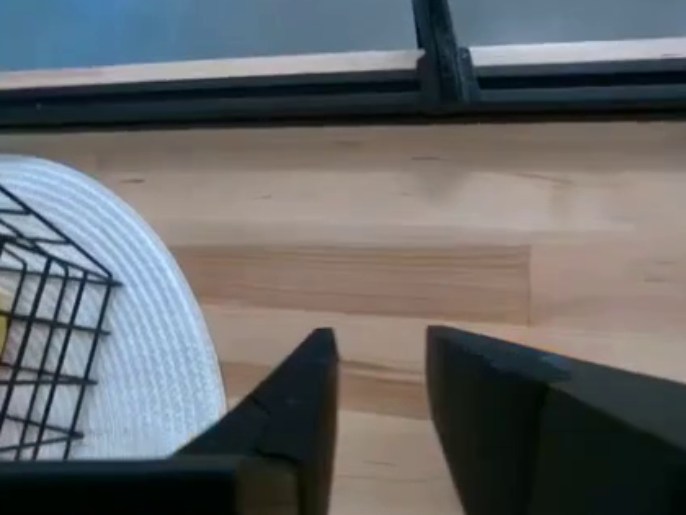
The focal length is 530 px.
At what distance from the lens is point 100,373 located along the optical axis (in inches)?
10.72

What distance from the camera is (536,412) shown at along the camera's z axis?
6.5 cm

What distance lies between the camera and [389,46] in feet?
0.946

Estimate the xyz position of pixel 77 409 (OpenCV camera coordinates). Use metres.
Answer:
(-0.137, 0.078, 0.268)

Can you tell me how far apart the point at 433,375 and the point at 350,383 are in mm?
153

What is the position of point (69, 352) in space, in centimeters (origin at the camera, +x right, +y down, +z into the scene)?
(-14.7, 5.1, 27.9)

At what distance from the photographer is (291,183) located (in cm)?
27.9

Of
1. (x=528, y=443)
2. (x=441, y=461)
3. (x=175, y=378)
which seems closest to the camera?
(x=528, y=443)

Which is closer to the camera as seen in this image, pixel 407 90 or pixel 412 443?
pixel 412 443

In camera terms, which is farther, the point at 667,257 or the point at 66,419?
the point at 66,419

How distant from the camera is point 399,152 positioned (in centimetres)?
27.1

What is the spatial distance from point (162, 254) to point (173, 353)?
5.4cm

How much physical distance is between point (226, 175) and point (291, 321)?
0.090 metres

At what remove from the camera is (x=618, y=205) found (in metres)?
0.243

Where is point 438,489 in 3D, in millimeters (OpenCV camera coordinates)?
(41, 101, 230)

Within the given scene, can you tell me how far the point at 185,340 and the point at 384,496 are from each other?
0.122 m

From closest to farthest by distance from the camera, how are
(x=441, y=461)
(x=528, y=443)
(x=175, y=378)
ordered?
(x=528, y=443), (x=441, y=461), (x=175, y=378)

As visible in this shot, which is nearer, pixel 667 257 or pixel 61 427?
pixel 667 257

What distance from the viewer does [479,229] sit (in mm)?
253

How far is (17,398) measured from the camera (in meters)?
0.278

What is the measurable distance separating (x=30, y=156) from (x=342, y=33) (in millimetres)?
203

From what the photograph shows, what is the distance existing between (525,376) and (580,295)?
0.187 m

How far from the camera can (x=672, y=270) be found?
0.758 ft
